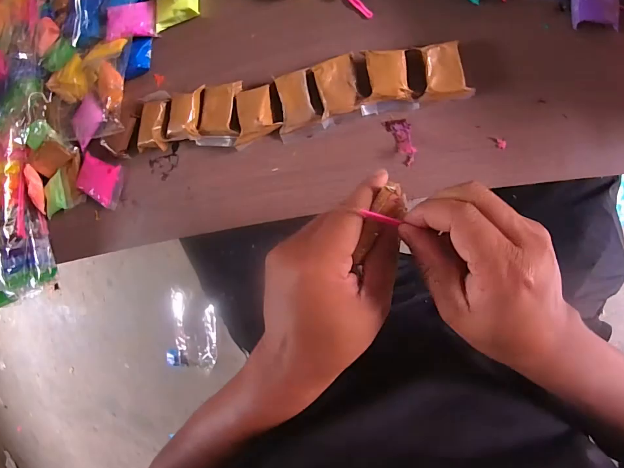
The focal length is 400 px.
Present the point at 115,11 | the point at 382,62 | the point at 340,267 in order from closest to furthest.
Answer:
the point at 340,267 → the point at 382,62 → the point at 115,11

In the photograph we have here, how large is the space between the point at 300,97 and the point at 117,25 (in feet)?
0.846

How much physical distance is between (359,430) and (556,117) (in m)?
0.335

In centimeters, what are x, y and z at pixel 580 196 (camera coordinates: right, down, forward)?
(31.0, -4.9, 38.9)

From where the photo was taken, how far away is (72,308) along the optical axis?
54.02 inches

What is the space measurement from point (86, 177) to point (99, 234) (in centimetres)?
7.8

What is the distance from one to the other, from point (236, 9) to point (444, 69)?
0.239 metres

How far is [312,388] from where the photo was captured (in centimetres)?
26.4

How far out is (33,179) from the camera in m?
0.443

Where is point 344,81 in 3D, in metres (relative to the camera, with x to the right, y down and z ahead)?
(0.029, -0.142, 0.355)

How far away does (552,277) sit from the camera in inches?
8.13

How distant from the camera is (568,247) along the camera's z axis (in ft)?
1.224

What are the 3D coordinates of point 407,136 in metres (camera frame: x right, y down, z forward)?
(0.090, -0.093, 0.365)

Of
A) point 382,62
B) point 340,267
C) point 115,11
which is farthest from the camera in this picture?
point 115,11

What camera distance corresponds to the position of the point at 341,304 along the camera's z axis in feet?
0.776

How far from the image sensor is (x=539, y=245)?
200mm

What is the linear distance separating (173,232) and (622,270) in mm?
540

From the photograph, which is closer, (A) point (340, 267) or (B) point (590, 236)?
(A) point (340, 267)

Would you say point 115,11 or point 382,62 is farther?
point 115,11

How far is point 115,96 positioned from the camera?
44.4 centimetres

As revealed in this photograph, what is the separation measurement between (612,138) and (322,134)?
0.304 m

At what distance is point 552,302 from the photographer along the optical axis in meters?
0.212
